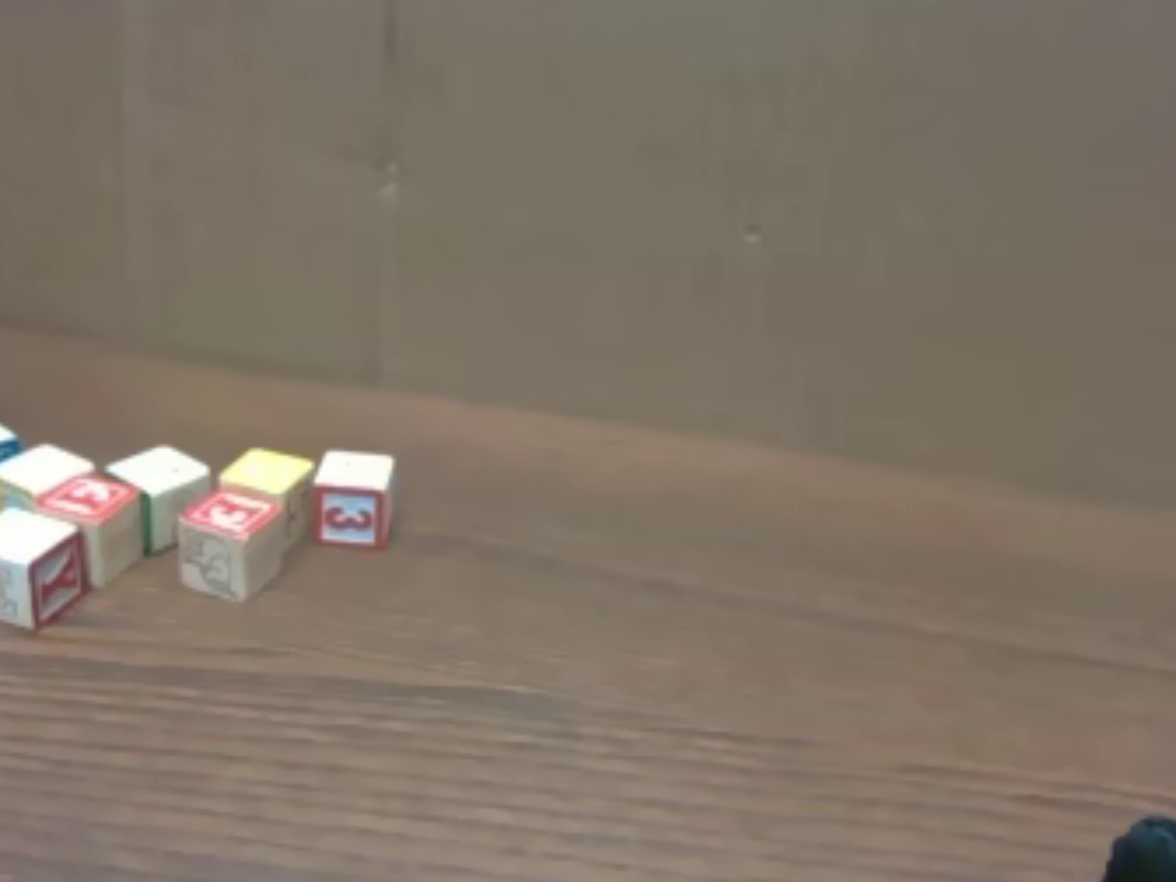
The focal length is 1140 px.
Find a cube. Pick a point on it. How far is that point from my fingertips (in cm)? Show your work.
Where the fingertips would meet: pixel (557, 874), depth ≈ 9.5 cm
Cube: pixel (22, 561), depth ≈ 39.6 cm
Forward = object depth − fingertip depth = 39.6 − 9.5 = 30.1 cm
Right of the fingertips ≈ -18.8 cm
Down from the fingertips ≈ 0.2 cm
Straight-line distance = √(forward² + right² + down²) = √(30.1² + (-18.8)² + 0.2²) = 35.5 cm
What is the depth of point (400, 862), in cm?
33.0
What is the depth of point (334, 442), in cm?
57.1
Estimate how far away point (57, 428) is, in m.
0.554
